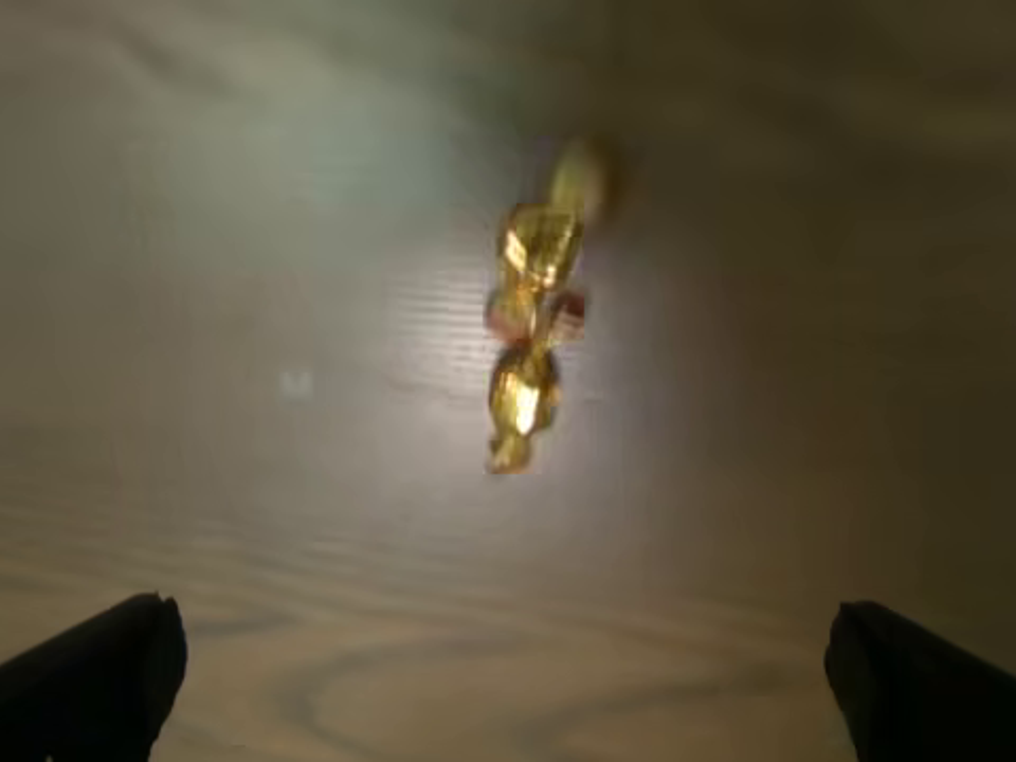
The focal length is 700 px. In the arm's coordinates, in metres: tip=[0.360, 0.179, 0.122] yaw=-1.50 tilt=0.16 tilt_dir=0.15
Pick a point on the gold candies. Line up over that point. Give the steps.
Gold candies: pixel (528, 318)
Going straight down, the gripper lands at: (525, 350)
Error right in the image ≈ 0.001 m
Error up in the image ≈ 0.010 m
Image right, in the arm's axes = (cos(yaw), sin(yaw)) = (cos(-1.50), sin(-1.50)) = (0.071, -0.997)
Image up, in the arm's axes = (-sin(yaw), cos(yaw)) = (0.997, 0.071)
Move = error right · image right + error up · image up = 0.001 · (0.071, -0.997) + 0.010 · (0.997, 0.071) = (0.010, 0.000) m
Target = tip + move = (0.360, 0.179) + (0.010, 0.000) = (0.370, 0.179) m
Length of the move = √(0.010² + 0.000²) = 0.010 m
Lined up to begin with (within 0.02 m)? 0.010 < 0.02, so yes
